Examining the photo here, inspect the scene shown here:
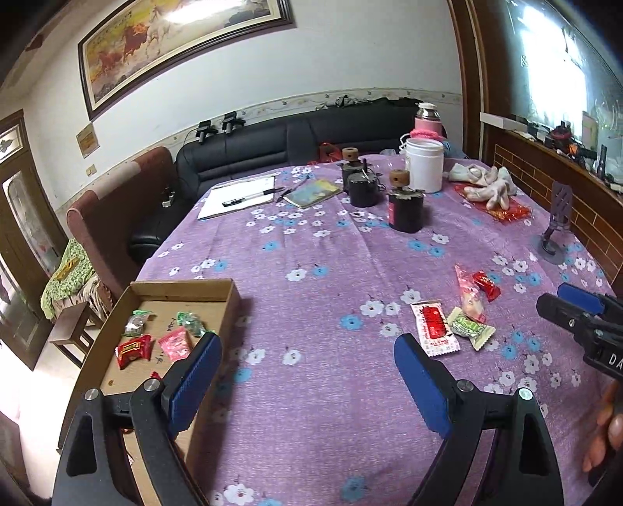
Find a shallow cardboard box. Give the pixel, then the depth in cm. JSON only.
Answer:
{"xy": [230, 300], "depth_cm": 26.1}

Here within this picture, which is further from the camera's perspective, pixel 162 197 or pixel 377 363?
pixel 162 197

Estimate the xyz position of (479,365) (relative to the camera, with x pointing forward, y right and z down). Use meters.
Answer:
(0.178, 0.171, 0.097)

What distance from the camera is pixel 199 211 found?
54.9 centimetres

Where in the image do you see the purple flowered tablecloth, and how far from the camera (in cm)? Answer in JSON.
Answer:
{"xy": [312, 296], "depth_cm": 29.0}

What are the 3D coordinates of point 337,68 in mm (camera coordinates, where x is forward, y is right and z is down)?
(1182, 196, -1348)

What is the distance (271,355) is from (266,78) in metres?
1.715

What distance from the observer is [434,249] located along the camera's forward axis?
31.0 centimetres

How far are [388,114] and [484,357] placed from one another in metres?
1.523

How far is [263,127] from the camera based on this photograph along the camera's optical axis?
130.1 centimetres

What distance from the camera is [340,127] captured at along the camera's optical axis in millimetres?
1264

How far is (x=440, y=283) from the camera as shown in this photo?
267mm

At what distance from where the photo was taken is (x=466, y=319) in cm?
20.3

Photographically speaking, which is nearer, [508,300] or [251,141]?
[508,300]

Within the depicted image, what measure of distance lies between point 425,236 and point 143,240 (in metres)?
1.340

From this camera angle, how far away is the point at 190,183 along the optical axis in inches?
54.76

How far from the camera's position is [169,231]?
1.166 m

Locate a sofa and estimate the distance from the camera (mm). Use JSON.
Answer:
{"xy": [273, 144], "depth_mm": 1302}

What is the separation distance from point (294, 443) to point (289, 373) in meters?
0.071

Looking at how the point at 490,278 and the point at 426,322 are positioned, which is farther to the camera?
the point at 490,278
